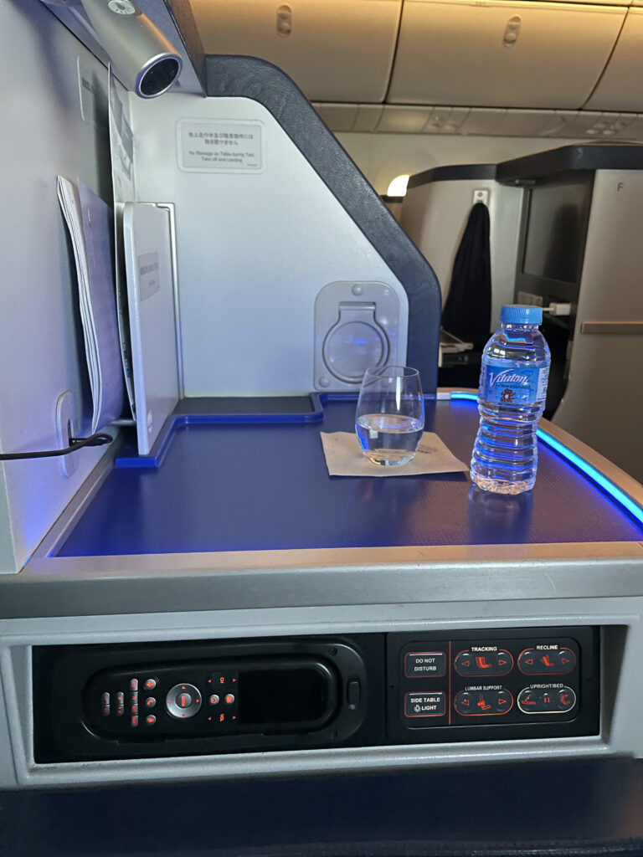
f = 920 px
the seat control panel near (x=316, y=694) length estimate ... 43.2 centimeters
the drinking glass near (x=390, y=414) physical width ... 6.3 centimeters
est. length of the warning placard near (x=219, y=146) ... 9.4 centimeters
the plastic water bottle near (x=510, y=402)_width ... 6.0 centimeters
the plastic water bottle near (x=510, y=402) or the drinking glass near (x=390, y=414) larger ... The plastic water bottle
closest between the plastic water bottle near (x=510, y=402) and the dark blue padded trim near (x=344, y=192) ... The plastic water bottle
camera range to the seat control panel near (x=316, y=694) ... 70.8 centimeters
